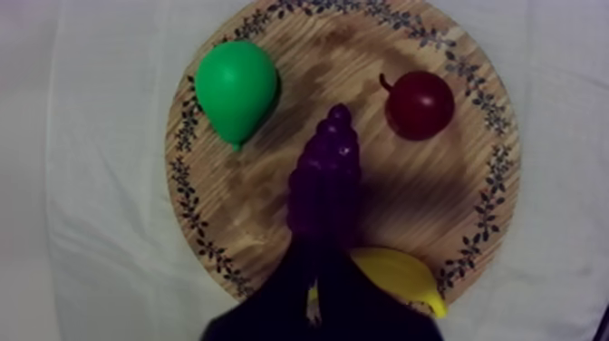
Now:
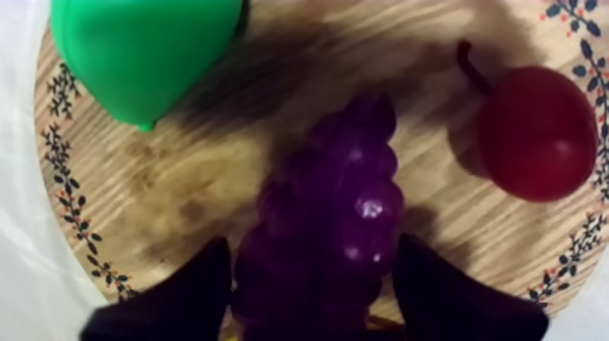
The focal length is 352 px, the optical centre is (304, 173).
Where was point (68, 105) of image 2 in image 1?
[188, 144]
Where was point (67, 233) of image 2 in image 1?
[183, 227]
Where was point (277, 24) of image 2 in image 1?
[295, 87]
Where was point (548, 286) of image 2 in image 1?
[488, 201]
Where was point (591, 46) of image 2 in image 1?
[452, 52]
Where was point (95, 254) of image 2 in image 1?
[203, 237]
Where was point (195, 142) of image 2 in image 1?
[263, 153]
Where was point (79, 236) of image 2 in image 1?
[192, 226]
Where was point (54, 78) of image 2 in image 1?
[179, 130]
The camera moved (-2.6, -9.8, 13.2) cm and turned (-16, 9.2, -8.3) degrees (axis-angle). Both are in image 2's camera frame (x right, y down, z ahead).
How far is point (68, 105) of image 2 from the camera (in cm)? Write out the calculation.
Match in image 1: (188, 144)
Lens distortion: too large to triangulate
Estimated depth ≈ 15.1 cm
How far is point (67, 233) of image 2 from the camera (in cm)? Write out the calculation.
Match in image 1: (183, 227)
Lens distortion: too large to triangulate
Estimated depth ≈ 18.3 cm
